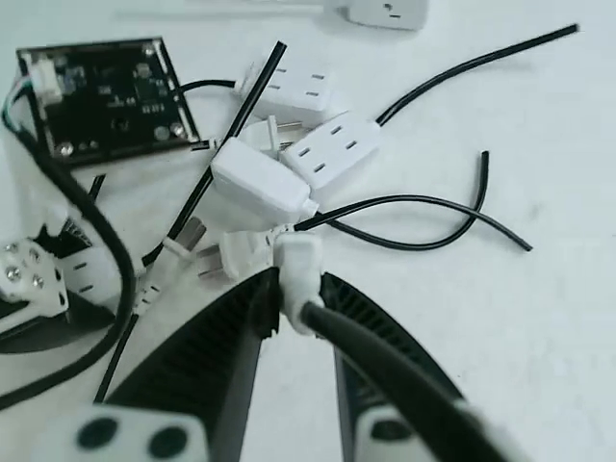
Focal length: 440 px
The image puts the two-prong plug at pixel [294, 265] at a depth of 130mm.
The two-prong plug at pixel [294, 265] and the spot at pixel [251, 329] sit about 27mm from each other.
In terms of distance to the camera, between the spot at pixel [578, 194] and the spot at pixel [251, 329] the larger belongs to the spot at pixel [578, 194].
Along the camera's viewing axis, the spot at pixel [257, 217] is 236mm out.
